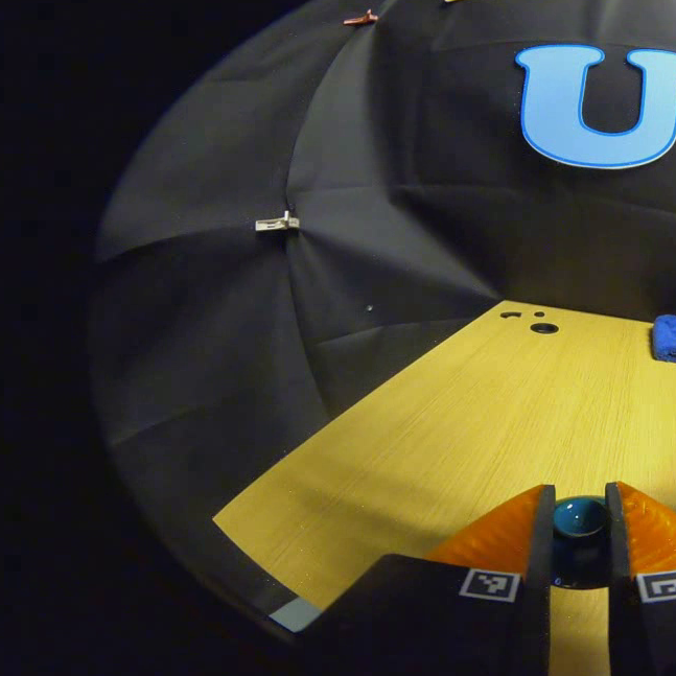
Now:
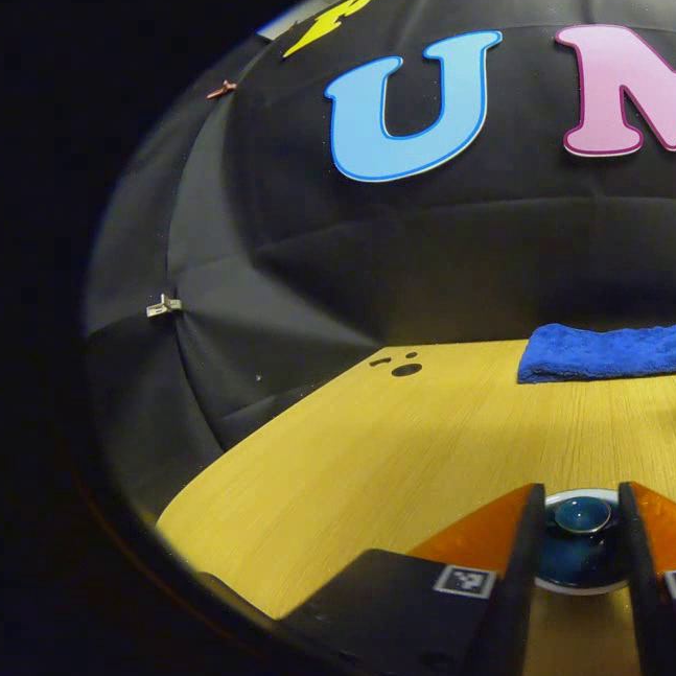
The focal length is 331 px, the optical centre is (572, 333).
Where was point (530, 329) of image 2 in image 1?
[650, 315]
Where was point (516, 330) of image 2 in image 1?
[632, 312]
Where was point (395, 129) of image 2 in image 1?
[591, 121]
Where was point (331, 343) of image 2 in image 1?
[457, 288]
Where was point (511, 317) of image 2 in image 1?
[631, 300]
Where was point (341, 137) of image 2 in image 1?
[532, 110]
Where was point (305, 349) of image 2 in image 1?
[429, 290]
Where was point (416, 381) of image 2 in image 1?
[561, 341]
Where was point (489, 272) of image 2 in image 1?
[636, 263]
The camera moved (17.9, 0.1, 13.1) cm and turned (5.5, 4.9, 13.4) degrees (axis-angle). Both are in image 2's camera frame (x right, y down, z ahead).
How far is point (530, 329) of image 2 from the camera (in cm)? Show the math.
In image 1: (650, 315)
Lens distortion: small
Corrected for the turn = (650, 315) rotated by (-5.5, -4.9, -13.4) degrees = (618, 333)
Disparity in x = 618 - 530 = 88 px
Pixels from centre = 618 - 572 = 46 px
Depth = (focal length * move right - pixels from centre * move ahead) / disparity = (331 * 17.9 - 46 * 13.1) / 88 = (5924.9 - 602.6) / 88 = 5322.3 / 88 = 60.5 cm
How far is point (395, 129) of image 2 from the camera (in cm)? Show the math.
In image 1: (591, 121)
Lens distortion: too large to triangulate
Depth by eye: about 38.2 cm
